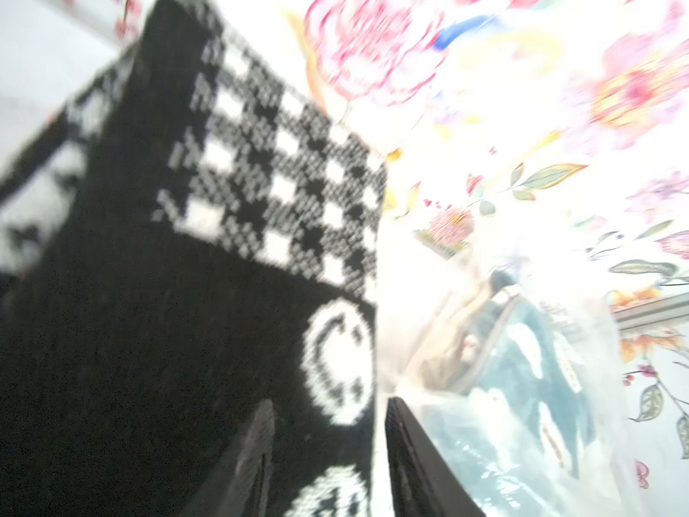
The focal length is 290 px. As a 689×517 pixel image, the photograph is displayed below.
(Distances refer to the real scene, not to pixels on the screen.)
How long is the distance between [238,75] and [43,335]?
0.173 metres

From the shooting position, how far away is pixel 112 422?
0.314 ft

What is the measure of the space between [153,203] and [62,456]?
91mm

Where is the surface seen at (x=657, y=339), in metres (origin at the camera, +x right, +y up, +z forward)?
(0.639, -0.155, 0.626)

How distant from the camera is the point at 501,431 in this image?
0.282 m

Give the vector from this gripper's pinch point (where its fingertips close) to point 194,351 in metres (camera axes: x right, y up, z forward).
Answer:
(-0.057, 0.013, 0.020)

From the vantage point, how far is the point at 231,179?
16.0 cm

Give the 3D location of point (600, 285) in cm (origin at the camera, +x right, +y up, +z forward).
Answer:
(52.6, -5.1, 62.4)

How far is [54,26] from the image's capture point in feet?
0.870

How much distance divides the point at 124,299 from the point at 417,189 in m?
0.437

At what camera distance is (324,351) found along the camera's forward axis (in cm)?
15.7

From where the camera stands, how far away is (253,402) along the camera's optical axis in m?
0.125

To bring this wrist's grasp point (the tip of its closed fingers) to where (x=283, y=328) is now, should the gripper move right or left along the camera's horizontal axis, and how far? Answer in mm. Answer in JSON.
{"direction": "left", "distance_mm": 27}

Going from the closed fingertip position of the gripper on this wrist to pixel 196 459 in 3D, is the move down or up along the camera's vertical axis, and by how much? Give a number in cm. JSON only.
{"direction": "down", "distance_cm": 2.2}

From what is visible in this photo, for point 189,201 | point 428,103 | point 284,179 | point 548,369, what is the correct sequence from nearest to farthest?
point 189,201, point 284,179, point 428,103, point 548,369

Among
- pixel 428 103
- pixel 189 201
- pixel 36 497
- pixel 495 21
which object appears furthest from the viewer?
pixel 428 103

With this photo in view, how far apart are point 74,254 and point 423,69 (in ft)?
1.226

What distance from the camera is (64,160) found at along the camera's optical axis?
11.5cm

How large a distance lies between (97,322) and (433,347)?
0.316 metres

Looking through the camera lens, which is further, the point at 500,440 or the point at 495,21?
the point at 495,21

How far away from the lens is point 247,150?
0.174 m

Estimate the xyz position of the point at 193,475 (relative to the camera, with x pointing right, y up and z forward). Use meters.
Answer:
(-0.056, -0.075, 0.105)

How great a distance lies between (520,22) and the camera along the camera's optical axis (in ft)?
1.009

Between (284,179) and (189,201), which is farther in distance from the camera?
(284,179)

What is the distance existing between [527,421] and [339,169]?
1.075 feet

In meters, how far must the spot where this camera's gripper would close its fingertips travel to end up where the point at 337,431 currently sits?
0.061

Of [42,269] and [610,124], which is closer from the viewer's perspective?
[42,269]
